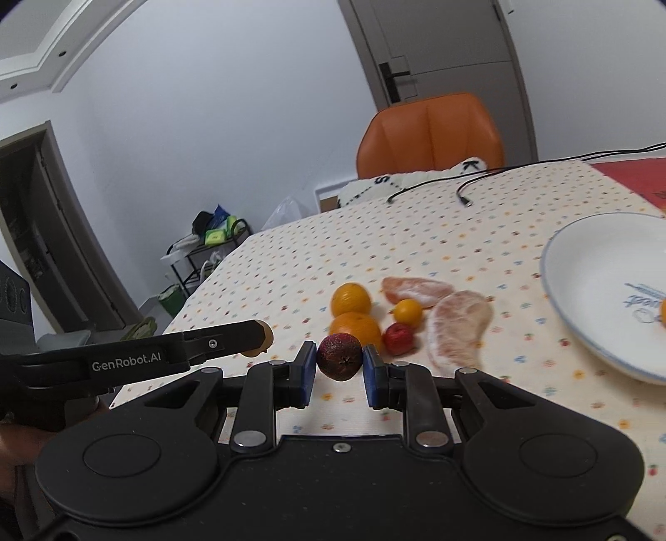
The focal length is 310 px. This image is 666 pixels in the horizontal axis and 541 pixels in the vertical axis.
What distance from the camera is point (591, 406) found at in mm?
129

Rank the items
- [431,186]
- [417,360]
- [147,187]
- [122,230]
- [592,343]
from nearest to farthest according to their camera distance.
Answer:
[592,343]
[417,360]
[431,186]
[147,187]
[122,230]

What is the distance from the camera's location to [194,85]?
1513 millimetres

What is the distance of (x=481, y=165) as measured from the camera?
74.2cm

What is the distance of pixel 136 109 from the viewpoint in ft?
5.228

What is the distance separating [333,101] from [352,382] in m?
1.669

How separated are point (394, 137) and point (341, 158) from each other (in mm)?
828

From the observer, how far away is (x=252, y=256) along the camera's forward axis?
0.529 m

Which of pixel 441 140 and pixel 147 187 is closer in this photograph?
pixel 441 140

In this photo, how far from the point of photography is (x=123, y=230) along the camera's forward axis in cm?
211.6

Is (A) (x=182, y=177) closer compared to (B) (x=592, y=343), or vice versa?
(B) (x=592, y=343)

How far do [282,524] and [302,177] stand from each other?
1867mm

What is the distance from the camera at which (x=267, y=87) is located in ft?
4.954

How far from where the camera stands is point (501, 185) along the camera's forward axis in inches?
17.76

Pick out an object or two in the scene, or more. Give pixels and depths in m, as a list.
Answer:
- small orange fruit (408,311): 0.241 m
- small red fruit (398,337): 0.223 m
- dark red fruit (339,357): 0.131 m

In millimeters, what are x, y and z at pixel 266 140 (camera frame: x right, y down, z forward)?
(-452, -794, 1679)

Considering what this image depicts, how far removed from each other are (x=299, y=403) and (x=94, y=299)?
320.0 cm

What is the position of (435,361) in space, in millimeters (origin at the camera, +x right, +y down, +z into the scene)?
(61, 57, 195)
